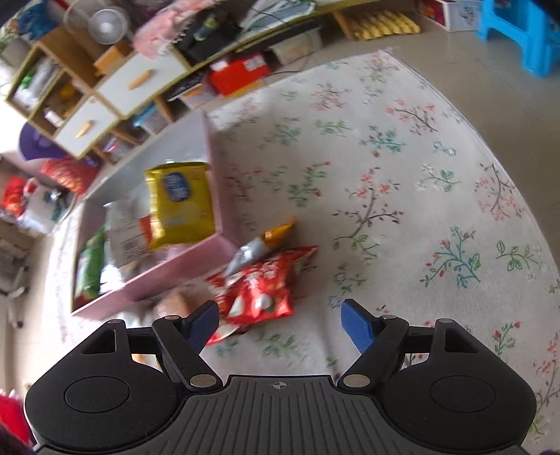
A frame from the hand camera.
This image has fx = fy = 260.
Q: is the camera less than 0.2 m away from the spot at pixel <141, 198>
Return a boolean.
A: false
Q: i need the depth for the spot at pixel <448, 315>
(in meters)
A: 0.144
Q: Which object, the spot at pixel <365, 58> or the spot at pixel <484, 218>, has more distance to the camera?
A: spot at pixel <365, 58>
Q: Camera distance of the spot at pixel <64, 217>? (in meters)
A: 1.224
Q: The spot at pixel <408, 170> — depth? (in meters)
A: 0.194
